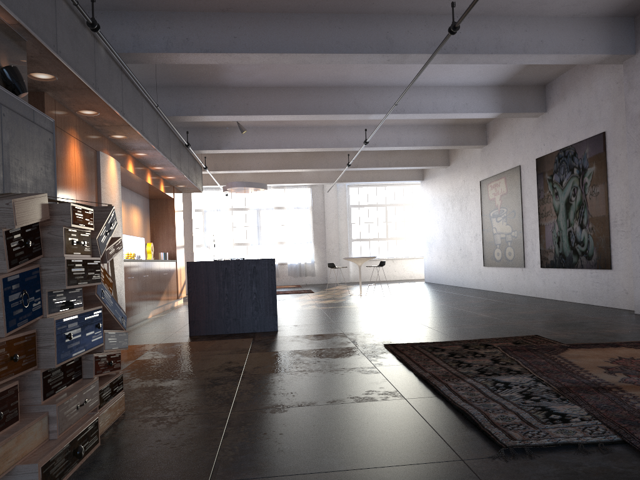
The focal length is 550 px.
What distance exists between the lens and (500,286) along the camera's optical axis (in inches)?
500

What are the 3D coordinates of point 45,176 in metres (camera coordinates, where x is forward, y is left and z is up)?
(4.30, 2.32, 0.59)

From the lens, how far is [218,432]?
300 cm

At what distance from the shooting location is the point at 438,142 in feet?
42.7

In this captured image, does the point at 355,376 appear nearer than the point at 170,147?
Yes

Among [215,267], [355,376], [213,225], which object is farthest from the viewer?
[213,225]

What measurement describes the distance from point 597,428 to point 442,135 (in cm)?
1094

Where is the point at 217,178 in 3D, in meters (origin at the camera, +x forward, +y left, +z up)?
(18.03, 4.10, 2.40)

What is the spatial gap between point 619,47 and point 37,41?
6.83 meters

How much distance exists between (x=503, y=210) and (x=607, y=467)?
1050 cm

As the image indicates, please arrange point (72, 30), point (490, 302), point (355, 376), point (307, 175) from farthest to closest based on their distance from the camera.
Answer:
point (307, 175), point (490, 302), point (72, 30), point (355, 376)

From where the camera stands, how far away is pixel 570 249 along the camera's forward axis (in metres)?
9.60

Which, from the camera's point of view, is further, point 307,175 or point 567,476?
point 307,175

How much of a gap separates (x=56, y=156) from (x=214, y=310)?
8.57ft

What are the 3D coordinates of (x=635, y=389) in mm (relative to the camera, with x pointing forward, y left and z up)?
(3407, -1800, -847)

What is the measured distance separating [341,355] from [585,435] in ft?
9.39

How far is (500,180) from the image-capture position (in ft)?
40.8

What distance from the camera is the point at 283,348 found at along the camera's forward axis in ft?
19.1

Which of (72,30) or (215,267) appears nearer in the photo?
(72,30)

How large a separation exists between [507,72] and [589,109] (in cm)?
149

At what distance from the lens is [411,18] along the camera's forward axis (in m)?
7.00

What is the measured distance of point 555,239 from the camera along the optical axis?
10078 mm

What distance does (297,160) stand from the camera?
50.8 feet
